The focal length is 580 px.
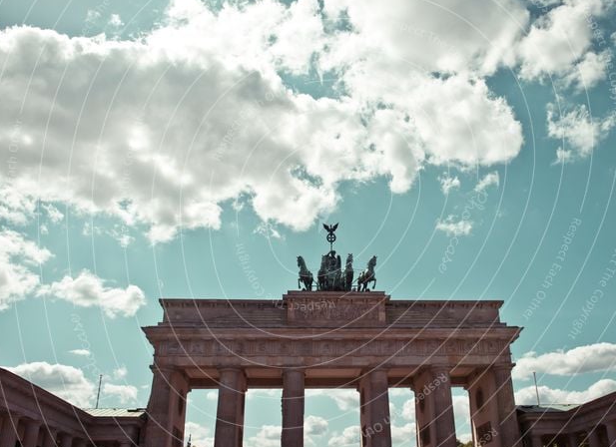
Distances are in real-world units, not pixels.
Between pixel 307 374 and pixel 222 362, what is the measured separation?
317 inches

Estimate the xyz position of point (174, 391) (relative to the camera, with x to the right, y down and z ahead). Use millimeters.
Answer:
(-11031, 13961, 48425)

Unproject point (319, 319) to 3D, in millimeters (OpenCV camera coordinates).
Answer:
(1047, 8352, 50087)

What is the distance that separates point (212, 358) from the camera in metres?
48.5

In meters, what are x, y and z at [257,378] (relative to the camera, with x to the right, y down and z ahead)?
(-4.73, 14.57, 54.48)

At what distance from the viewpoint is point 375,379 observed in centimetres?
4807

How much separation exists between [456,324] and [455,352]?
2.42 metres

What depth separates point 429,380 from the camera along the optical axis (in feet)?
161

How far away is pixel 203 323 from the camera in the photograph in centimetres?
4994

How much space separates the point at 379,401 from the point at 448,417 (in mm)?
5715

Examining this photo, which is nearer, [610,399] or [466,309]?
[610,399]

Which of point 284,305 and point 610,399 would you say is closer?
point 610,399

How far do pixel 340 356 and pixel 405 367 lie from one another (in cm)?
556

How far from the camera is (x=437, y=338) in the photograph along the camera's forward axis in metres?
49.1

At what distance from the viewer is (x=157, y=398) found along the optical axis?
47398mm

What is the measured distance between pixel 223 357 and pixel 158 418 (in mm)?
6813

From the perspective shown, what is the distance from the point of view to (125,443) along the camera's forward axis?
4841 centimetres

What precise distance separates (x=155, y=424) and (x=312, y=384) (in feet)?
54.5

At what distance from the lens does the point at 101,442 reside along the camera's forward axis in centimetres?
4996

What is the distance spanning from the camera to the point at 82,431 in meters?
47.9
